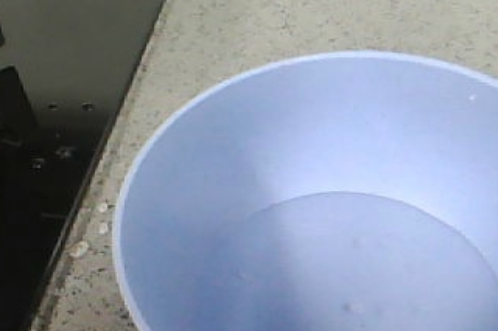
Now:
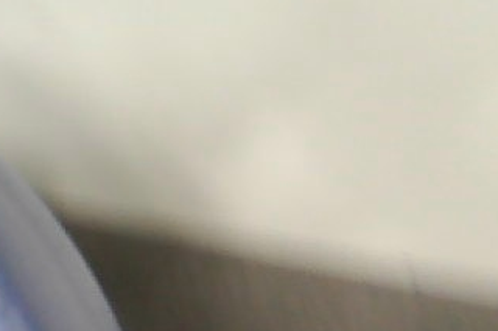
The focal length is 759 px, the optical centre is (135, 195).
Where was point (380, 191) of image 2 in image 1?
out of view
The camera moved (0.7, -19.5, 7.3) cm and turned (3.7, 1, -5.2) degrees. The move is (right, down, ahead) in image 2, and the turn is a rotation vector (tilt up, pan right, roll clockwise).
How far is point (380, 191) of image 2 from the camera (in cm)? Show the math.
Match in image 1: out of view, so can't triangulate
Depth ~ 42.2 cm
